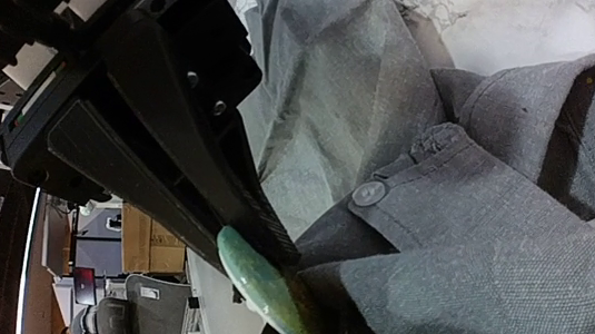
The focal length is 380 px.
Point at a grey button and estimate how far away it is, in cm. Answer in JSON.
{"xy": [369, 194], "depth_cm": 13.0}
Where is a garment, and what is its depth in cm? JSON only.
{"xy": [473, 262], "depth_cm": 8.7}
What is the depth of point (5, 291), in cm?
342.8
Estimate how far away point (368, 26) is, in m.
0.191
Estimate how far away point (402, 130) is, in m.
0.163
